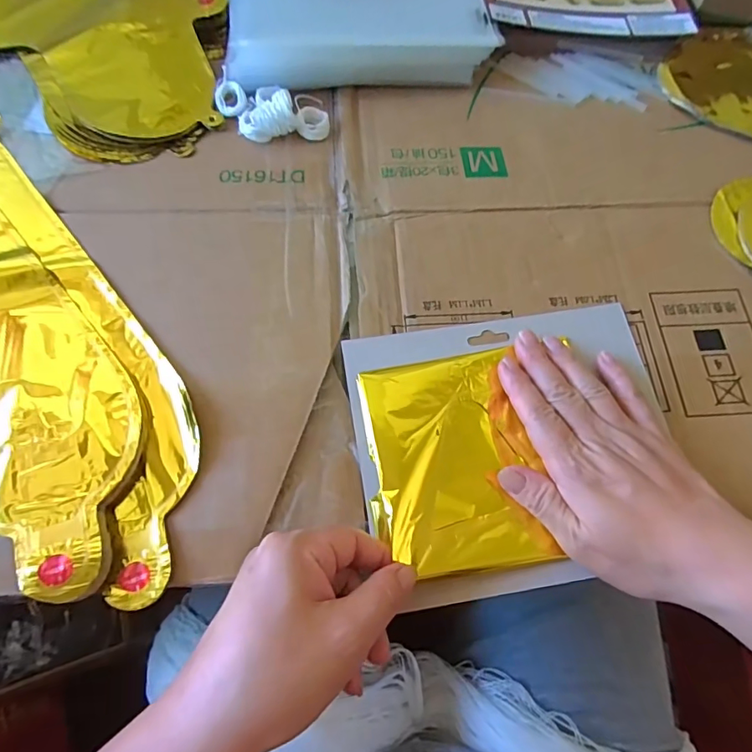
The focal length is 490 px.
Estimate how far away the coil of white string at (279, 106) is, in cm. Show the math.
Endpoints: (214, 98), (329, 133)
Physical span: about 9.5 cm
Apparent span = sqrt((329 - 214)^2 + (133 - 98)^2) = 120 px
Depth = focal length * physical span / apparent span = 490 * 9.5 / 120 = 38.8 cm
